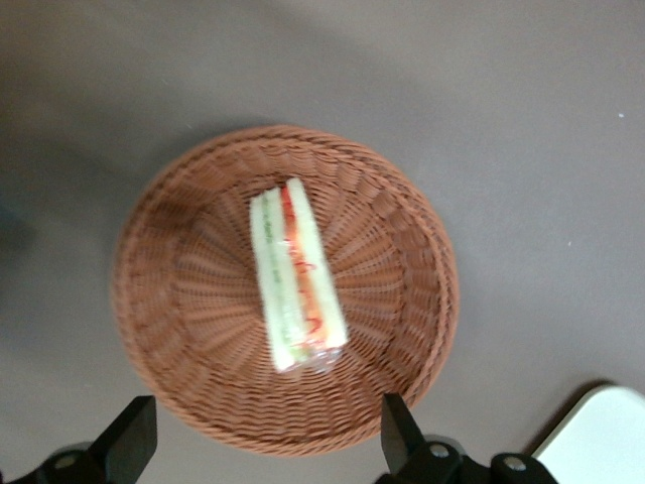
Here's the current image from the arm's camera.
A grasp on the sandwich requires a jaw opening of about 0.052 m.
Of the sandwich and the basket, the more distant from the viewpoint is the basket.
